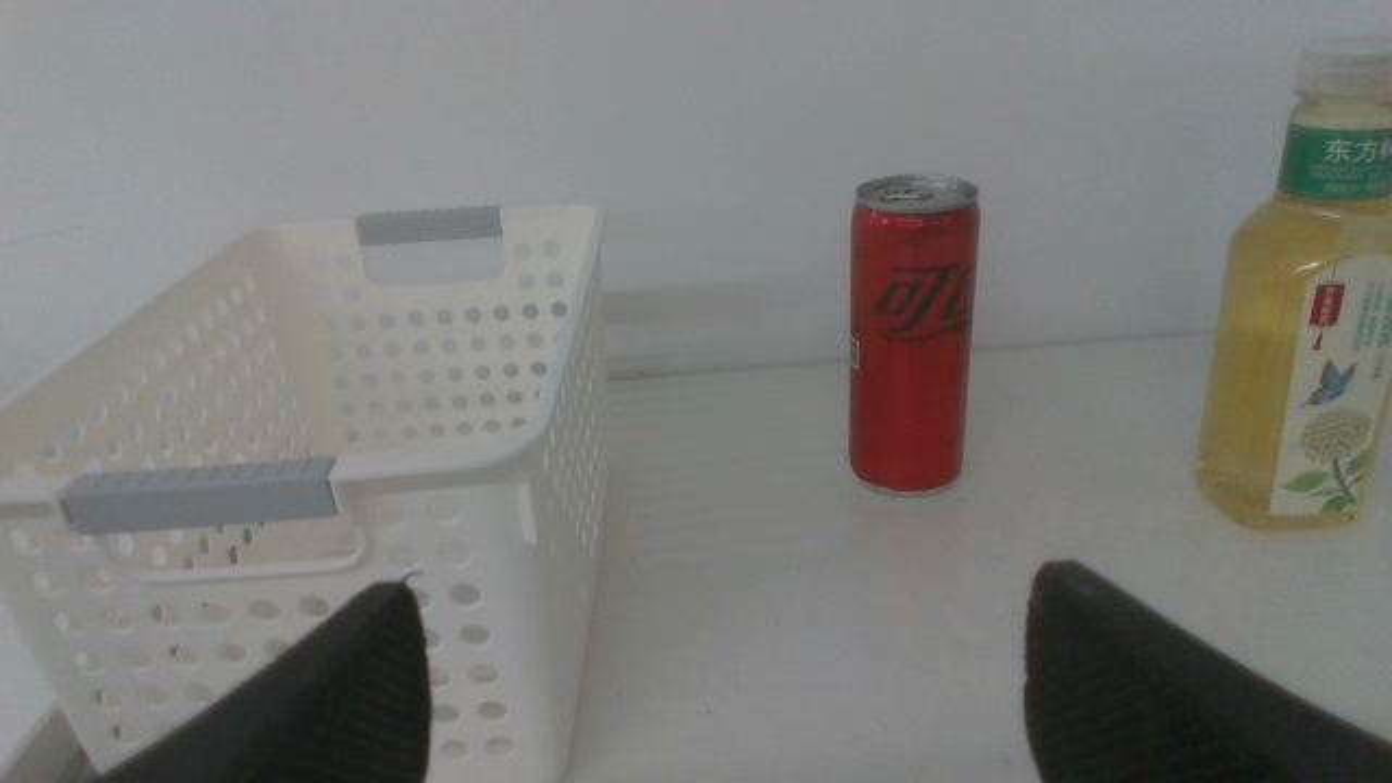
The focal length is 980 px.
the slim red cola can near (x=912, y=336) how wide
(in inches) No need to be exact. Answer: 2 in
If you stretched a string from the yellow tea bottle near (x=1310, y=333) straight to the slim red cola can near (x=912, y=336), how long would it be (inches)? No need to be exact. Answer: 6 in
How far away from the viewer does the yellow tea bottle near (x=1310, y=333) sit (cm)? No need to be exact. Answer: 39 cm
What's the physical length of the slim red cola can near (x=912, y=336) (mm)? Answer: 153 mm
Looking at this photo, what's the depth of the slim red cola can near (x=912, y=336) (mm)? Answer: 437 mm
